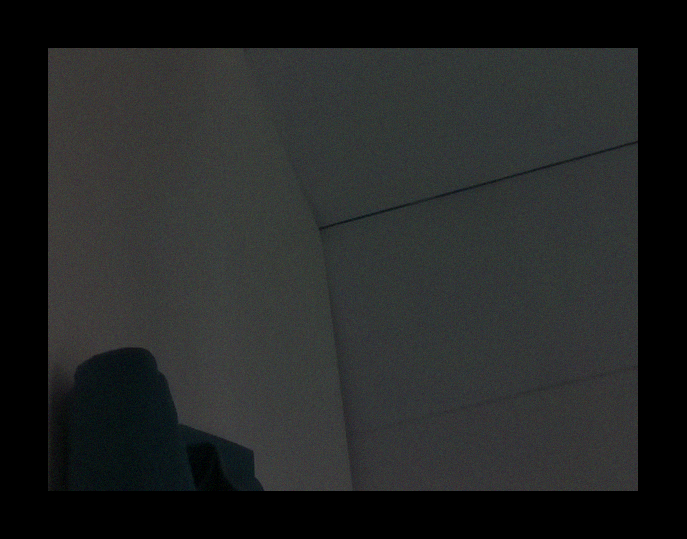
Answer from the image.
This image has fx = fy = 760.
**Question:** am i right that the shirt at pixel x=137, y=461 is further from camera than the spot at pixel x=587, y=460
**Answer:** nope

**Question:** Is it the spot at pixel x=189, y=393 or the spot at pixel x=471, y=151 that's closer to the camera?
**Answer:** the spot at pixel x=189, y=393

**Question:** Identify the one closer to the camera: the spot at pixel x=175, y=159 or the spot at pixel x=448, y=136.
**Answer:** the spot at pixel x=175, y=159

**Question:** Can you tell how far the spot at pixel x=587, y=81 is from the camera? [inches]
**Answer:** 43.2 in

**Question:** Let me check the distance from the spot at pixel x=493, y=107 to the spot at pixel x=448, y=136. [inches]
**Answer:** 3.1 in

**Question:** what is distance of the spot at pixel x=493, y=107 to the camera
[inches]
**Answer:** 43.9 in

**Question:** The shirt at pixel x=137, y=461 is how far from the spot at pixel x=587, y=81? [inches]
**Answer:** 37.9 in

